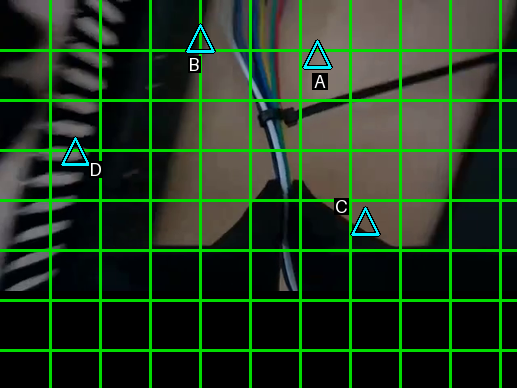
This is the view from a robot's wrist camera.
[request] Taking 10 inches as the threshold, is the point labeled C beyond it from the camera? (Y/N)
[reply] N
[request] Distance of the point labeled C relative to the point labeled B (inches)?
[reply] around 5.9 inches
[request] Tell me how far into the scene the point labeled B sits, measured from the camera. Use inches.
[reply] around 6.6 inches
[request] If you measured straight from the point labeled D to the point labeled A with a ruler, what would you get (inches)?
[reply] around 6.5 inches
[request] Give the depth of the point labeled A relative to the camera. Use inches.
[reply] around 6.2 inches
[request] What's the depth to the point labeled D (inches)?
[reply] around 6.6 inches
